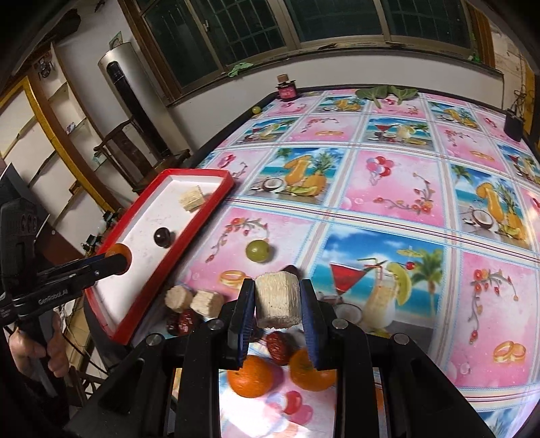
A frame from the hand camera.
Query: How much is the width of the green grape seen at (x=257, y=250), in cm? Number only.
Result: 2.5
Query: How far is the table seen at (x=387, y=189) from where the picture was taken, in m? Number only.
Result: 0.222
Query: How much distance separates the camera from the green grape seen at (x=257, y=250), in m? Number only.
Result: 0.206
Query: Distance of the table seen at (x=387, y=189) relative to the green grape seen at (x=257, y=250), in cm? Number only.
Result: 17.1
